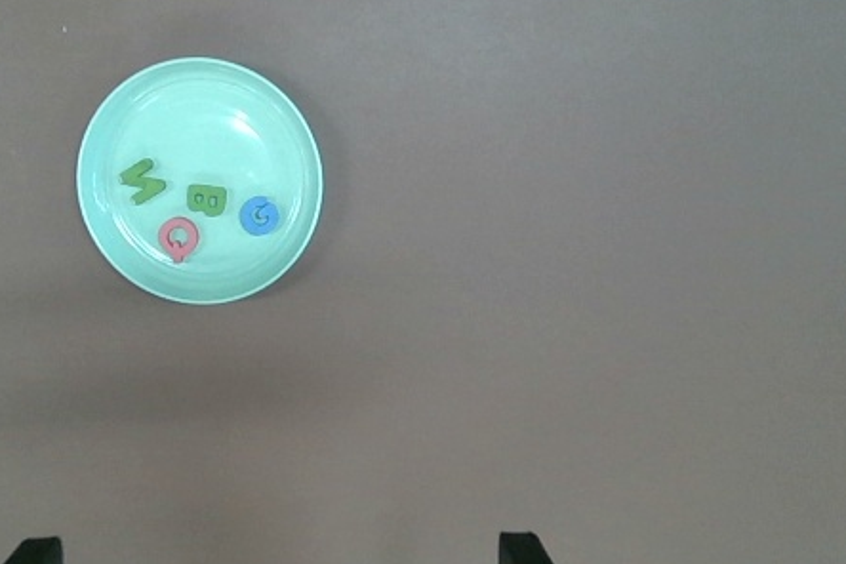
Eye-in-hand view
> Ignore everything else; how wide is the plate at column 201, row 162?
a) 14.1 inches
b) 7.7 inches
b)
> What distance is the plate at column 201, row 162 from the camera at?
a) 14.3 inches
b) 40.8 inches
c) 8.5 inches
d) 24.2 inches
d)
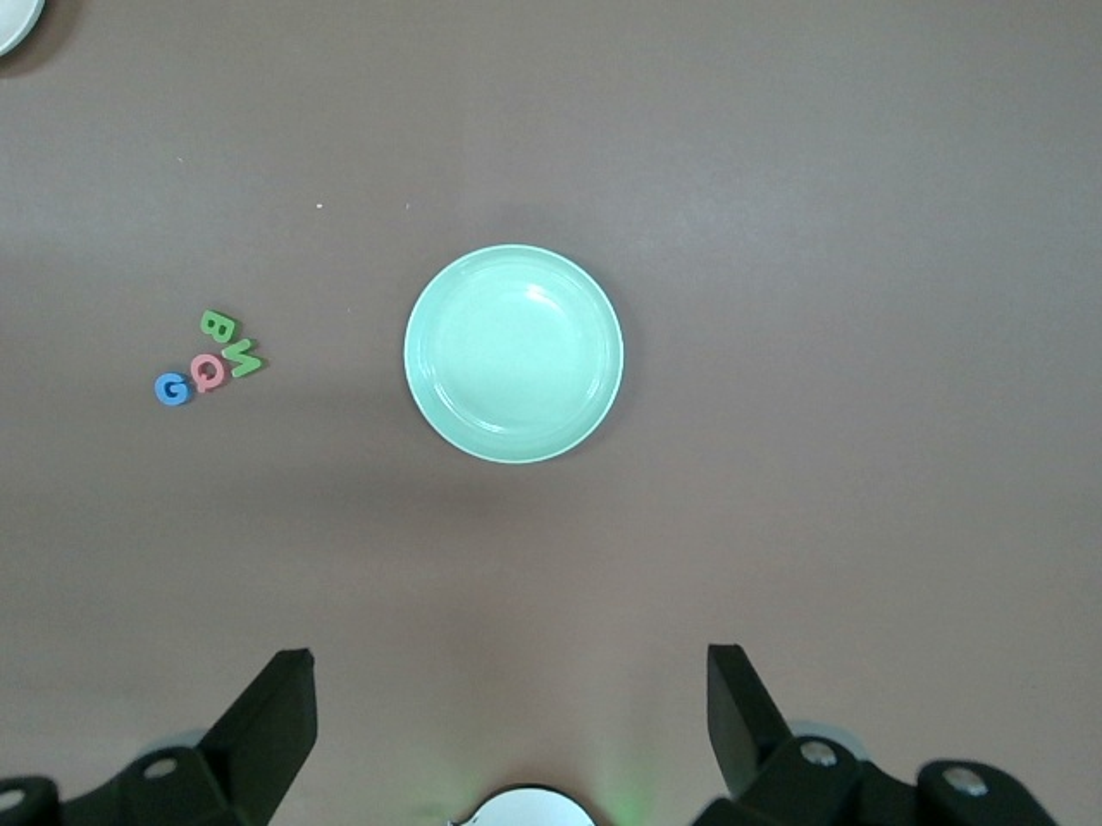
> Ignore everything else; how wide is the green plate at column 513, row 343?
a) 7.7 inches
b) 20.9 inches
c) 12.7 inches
a)
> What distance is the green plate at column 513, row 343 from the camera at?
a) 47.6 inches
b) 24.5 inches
b)
